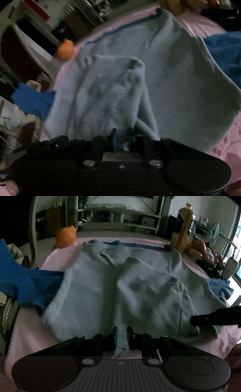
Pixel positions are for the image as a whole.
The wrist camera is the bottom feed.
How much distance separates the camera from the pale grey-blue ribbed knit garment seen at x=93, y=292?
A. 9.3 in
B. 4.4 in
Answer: A
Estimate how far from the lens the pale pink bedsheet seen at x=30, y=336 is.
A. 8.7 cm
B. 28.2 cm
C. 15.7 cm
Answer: C
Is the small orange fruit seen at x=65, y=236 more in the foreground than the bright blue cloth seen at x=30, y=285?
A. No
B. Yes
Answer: A
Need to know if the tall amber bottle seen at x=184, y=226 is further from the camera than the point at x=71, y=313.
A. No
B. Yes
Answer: B
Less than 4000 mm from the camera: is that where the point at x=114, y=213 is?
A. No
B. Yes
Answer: B
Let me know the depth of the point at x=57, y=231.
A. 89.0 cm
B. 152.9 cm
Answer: B
